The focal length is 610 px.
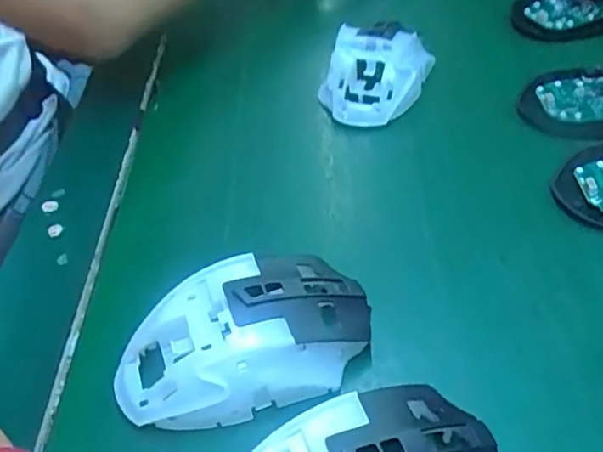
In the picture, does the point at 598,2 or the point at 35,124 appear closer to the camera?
the point at 598,2

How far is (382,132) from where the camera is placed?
0.405 metres

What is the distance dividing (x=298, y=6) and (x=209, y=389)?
1.255 feet

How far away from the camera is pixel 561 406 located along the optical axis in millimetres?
259

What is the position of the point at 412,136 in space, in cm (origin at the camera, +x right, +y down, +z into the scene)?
(7.3, -5.9, 40.0)

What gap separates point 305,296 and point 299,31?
0.337m

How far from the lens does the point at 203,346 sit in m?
0.259

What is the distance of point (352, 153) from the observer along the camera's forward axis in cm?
42.4

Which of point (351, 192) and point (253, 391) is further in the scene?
point (351, 192)

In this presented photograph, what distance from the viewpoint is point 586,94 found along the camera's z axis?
0.392 meters

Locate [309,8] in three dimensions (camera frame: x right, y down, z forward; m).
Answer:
(0.007, -0.194, 0.544)

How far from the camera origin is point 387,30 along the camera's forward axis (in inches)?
16.48

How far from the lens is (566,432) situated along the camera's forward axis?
25.1cm

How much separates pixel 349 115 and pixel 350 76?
1.00 inches

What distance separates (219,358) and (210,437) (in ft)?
0.134

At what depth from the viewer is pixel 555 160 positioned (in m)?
0.356

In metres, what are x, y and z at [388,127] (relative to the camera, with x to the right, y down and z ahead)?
(0.057, -0.065, 0.400)

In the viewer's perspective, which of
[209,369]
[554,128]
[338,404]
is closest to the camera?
[338,404]

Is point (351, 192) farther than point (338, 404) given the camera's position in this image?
Yes

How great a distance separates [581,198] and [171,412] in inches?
9.41

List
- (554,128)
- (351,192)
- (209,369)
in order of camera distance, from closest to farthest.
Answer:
(209,369) → (554,128) → (351,192)

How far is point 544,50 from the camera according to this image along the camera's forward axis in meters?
0.435

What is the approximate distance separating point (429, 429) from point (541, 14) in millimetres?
359
